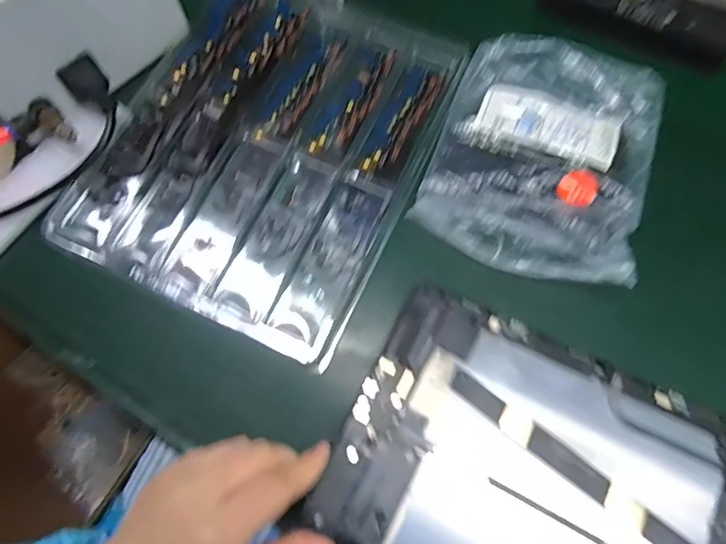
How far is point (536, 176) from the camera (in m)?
0.326
